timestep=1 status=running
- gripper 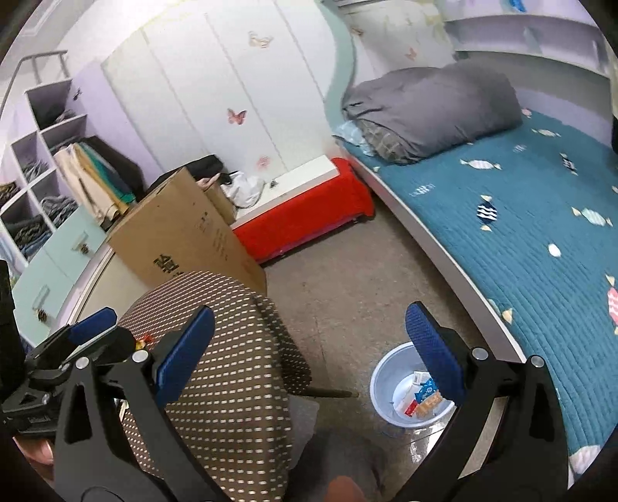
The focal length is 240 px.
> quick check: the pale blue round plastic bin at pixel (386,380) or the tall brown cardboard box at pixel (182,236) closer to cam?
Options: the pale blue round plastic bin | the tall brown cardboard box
the pale blue round plastic bin
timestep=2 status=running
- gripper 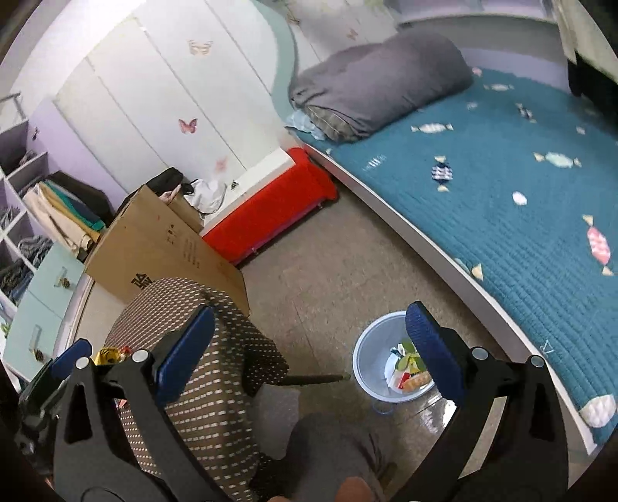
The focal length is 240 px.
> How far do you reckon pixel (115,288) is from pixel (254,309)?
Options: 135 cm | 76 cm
76 cm
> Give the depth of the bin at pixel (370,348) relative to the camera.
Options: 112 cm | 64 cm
64 cm
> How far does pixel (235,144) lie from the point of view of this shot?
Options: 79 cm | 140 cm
140 cm
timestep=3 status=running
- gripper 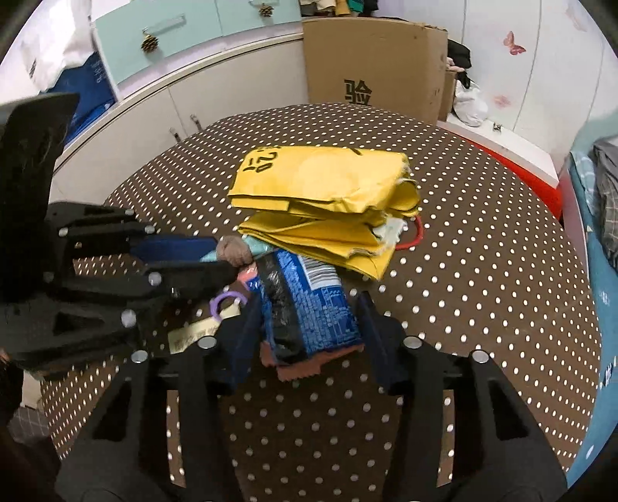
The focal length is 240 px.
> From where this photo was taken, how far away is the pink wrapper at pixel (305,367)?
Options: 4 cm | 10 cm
10 cm
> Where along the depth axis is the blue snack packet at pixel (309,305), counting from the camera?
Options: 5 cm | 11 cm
11 cm
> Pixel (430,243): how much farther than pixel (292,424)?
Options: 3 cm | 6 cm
6 cm
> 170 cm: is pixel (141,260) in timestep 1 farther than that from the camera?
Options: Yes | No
No
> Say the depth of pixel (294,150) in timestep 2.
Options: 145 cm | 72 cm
145 cm
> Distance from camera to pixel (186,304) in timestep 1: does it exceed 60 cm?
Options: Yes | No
No
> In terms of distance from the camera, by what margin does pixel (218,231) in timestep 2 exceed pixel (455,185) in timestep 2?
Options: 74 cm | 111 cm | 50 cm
74 cm
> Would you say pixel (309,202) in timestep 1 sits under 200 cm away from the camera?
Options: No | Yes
Yes
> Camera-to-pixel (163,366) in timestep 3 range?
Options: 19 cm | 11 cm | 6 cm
6 cm
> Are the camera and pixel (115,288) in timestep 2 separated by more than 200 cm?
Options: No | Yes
No
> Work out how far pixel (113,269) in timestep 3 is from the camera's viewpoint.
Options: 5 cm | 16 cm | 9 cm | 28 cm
16 cm
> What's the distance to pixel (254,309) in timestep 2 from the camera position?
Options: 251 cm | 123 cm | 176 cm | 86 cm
123 cm
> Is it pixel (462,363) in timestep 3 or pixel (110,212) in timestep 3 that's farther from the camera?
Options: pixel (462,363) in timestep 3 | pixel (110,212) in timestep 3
pixel (110,212) in timestep 3
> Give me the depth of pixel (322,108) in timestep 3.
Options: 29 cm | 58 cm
29 cm
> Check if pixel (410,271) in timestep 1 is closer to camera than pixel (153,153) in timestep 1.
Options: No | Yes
Yes
